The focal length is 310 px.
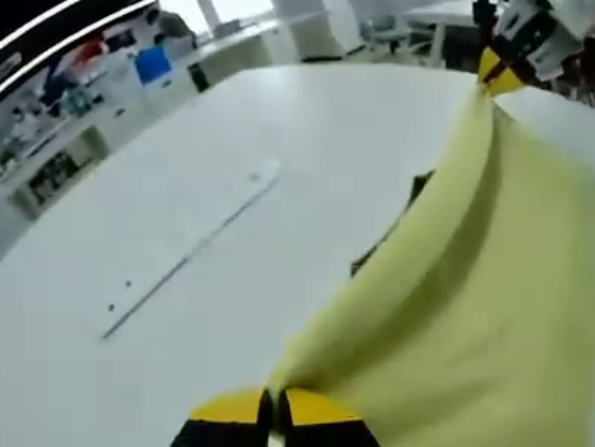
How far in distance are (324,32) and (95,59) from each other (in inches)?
158.34

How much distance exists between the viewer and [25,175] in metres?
1.516

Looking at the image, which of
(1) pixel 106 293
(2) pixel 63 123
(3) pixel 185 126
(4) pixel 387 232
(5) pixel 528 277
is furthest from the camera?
(2) pixel 63 123

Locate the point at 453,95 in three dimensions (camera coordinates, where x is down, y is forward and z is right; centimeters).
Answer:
(-21.7, 44.3, 26.1)

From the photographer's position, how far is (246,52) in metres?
2.630

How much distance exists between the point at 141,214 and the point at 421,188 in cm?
36.3

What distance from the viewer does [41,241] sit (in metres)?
0.485

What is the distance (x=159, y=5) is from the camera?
4065 mm

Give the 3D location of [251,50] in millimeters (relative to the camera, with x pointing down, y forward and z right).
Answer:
(-1637, 2586, -396)

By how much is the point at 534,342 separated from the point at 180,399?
241 mm

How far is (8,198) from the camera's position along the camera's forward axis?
1.362m

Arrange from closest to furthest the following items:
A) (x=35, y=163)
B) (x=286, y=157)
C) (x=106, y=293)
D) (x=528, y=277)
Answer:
(x=528, y=277)
(x=106, y=293)
(x=286, y=157)
(x=35, y=163)

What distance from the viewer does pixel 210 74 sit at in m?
3.155

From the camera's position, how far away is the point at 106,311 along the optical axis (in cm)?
28.0

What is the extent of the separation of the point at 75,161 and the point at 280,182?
467.7cm

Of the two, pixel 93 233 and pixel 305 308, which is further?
pixel 93 233

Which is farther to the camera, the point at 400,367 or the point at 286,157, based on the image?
the point at 286,157

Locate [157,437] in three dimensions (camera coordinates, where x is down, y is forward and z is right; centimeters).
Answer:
(15.2, 16.8, -9.9)

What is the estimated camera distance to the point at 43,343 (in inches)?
10.53

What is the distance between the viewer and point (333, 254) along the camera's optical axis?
26.0 cm

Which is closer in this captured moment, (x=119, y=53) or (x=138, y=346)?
(x=138, y=346)

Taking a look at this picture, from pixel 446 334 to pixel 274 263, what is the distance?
0.160 meters

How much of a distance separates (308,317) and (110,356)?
0.625 feet
